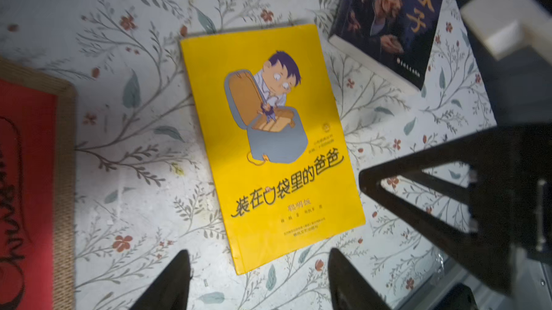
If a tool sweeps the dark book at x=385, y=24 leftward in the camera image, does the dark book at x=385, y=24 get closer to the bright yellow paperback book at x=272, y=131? yes
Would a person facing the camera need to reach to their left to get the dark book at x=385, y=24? yes
